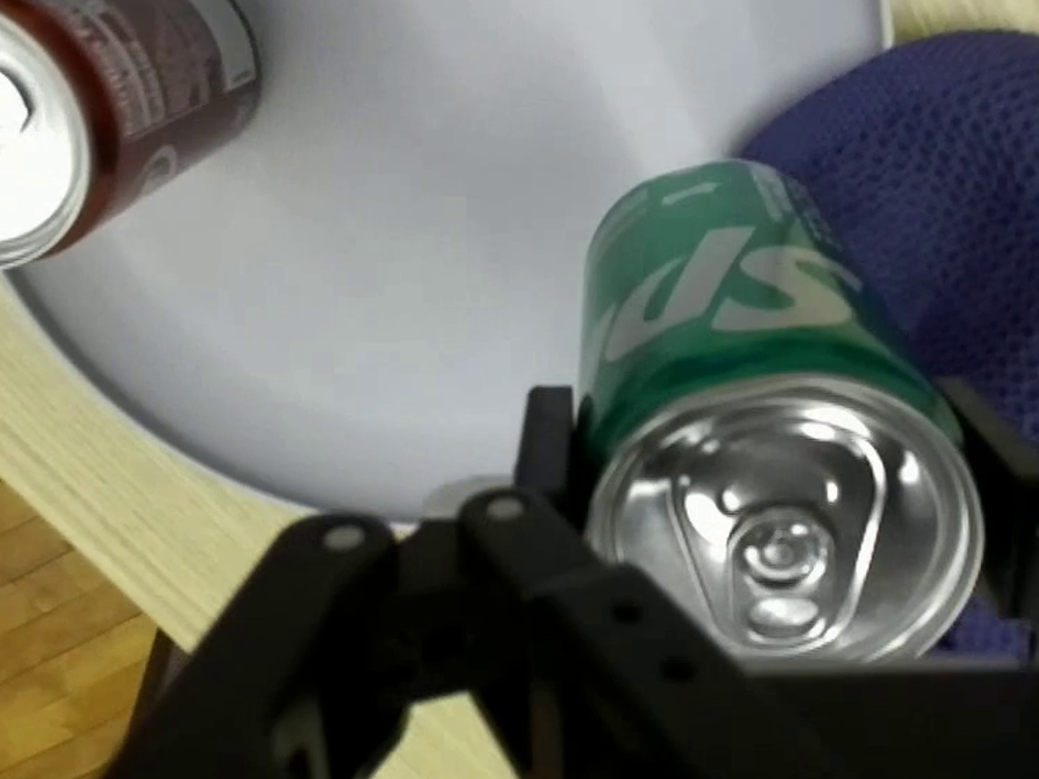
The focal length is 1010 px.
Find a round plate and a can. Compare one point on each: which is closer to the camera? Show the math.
Round plate: at (545, 10), depth ≈ 28.4 cm
Can: at (785, 497), depth ≈ 13.8 cm
Comparison: 13.8 < 28.4
Answer: can
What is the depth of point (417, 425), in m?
0.335
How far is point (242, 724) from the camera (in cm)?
8.7
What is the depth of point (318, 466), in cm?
33.6
